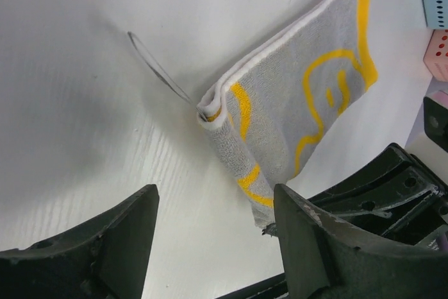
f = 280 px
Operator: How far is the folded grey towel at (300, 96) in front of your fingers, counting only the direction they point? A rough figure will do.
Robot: approx. 0.13 m
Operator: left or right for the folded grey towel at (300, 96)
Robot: right
